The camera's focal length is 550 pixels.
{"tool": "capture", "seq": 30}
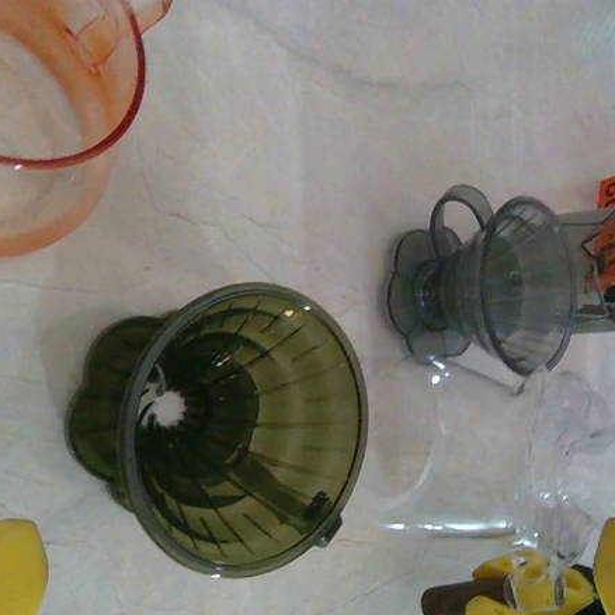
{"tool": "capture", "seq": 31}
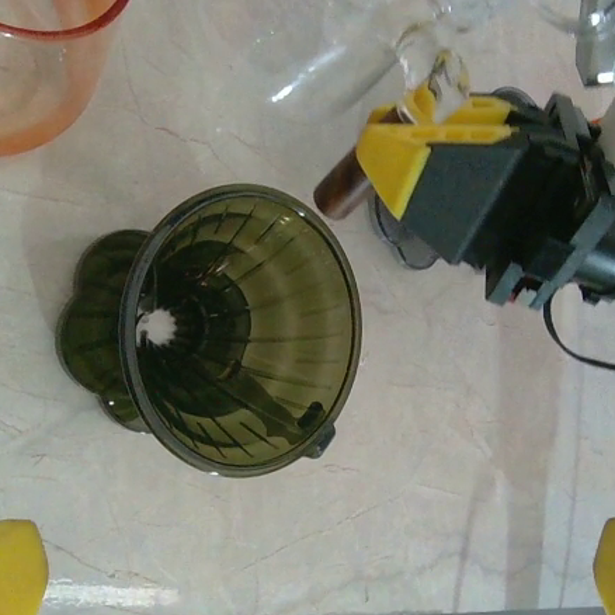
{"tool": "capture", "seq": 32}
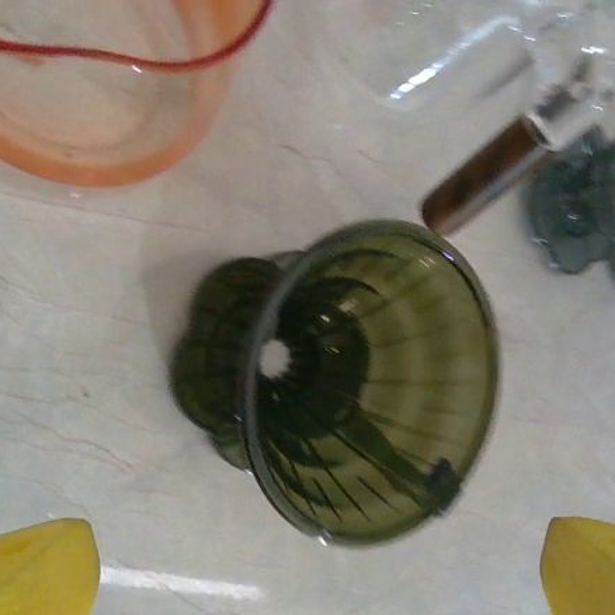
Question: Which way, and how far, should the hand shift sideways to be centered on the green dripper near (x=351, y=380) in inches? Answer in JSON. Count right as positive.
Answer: {"right_in": 0.6}

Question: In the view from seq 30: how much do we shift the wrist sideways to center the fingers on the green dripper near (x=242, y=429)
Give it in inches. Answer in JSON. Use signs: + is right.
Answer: {"right_in": -1.3}

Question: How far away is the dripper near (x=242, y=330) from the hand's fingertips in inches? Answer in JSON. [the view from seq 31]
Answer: {"estimate_in": 6.7}

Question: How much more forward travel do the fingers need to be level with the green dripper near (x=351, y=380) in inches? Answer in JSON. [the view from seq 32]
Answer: {"estimate_in": 5.4}

